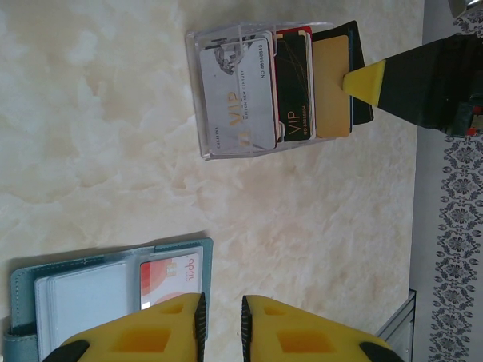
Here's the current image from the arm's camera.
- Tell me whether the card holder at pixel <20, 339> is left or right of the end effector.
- The card holder at pixel <20, 339>? left.
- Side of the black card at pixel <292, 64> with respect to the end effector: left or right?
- Looks like right.
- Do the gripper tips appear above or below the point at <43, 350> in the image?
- In the image, the gripper tips are above the point at <43, 350>.
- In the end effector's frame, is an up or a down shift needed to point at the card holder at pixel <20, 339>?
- For pointing at the card holder at pixel <20, 339>, the required vertical shift in the end effector's frame is down.
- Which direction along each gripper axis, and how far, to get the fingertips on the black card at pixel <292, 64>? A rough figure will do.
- The TCP reaches the black card at pixel <292, 64> after a tool-frame translation of 6 cm to the right, 5 cm up and 22 cm forward.
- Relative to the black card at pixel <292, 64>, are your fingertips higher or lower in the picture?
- The fingertips are lower in the picture.
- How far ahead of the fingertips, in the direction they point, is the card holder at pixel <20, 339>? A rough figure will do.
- The card holder at pixel <20, 339> is 6 cm ahead.
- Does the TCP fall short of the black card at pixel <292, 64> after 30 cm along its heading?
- no
